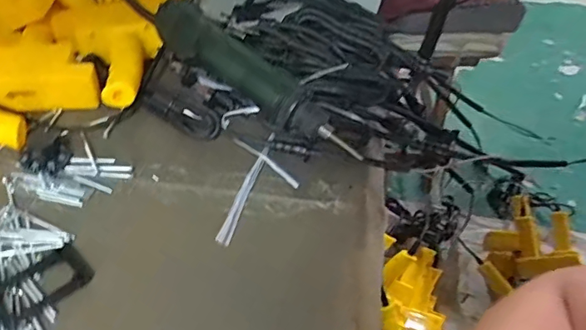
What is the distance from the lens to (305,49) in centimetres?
54.2

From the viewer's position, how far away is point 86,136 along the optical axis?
1.495 feet

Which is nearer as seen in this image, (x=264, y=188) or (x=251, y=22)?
(x=264, y=188)

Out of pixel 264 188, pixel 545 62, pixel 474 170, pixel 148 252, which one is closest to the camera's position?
pixel 148 252

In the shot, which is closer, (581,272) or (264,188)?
(581,272)

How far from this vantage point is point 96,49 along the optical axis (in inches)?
19.88

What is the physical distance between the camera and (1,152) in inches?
16.64

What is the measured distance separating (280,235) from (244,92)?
0.507ft

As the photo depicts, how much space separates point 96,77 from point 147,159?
106 mm

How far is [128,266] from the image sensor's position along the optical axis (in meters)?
0.36

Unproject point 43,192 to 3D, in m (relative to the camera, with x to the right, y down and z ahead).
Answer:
(-0.229, 0.024, 0.401)

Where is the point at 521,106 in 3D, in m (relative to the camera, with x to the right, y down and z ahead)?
(0.681, -0.170, 1.704)

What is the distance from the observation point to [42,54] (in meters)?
0.47

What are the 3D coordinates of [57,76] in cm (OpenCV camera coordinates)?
(-24.1, -9.2, 46.2)

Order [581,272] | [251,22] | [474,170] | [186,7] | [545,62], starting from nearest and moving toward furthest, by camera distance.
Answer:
[581,272] < [186,7] < [251,22] < [474,170] < [545,62]

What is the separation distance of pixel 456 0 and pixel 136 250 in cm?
90.8

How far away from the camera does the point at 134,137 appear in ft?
1.53

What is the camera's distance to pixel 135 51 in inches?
19.67

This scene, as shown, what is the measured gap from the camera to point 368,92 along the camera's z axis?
0.53m

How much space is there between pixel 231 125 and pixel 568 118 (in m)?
1.51

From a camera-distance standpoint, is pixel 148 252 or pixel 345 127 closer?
pixel 148 252

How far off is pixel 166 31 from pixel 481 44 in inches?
32.17

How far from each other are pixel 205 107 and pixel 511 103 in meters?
1.45
